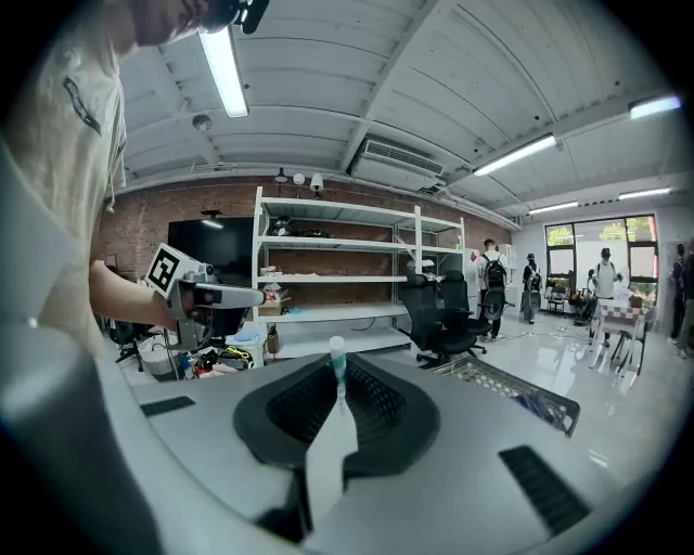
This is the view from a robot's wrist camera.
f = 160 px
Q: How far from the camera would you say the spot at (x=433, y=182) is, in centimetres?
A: 231.9 cm
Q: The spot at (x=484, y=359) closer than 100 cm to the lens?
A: no
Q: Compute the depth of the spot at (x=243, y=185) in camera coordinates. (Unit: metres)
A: 2.048 m
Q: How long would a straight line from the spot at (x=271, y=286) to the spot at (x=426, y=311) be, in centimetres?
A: 178.4 cm
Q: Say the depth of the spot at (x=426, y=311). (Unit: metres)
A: 1.774 m
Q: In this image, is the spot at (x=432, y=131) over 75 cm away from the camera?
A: yes
